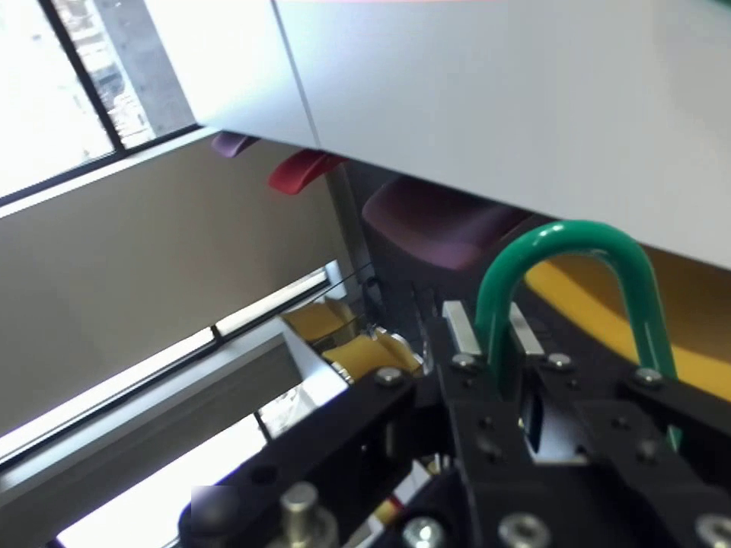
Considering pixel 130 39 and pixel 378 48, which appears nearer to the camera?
pixel 378 48

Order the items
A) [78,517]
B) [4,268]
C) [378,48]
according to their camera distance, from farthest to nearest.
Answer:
[78,517] → [4,268] → [378,48]

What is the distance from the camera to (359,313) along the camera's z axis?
13.185 ft

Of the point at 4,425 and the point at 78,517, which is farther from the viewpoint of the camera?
the point at 78,517

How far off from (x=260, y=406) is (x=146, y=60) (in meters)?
2.44

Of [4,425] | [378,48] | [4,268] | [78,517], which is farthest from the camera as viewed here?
[78,517]

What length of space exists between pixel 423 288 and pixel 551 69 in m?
2.45

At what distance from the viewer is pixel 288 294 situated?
409.0 centimetres

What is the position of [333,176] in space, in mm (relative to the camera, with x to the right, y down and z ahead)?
(-219, -668, 3588)

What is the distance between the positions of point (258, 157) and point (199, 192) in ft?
1.44

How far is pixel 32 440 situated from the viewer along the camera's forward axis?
11.234 feet

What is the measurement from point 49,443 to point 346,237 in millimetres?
2392

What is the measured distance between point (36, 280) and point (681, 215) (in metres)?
3.20

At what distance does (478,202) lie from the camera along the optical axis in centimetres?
126.9

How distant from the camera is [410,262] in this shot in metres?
3.14

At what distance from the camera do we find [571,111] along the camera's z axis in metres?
0.73

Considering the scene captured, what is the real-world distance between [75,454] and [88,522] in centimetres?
77.4

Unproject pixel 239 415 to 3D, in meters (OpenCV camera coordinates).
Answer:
(-0.920, 1.042, 3.846)

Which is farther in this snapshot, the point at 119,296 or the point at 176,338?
the point at 176,338

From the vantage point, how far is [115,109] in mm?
3145

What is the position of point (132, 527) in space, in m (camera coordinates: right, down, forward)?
(-1.748, 1.902, 3.961)

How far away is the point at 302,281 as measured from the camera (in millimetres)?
4120

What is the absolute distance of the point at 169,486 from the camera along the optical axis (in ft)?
13.21
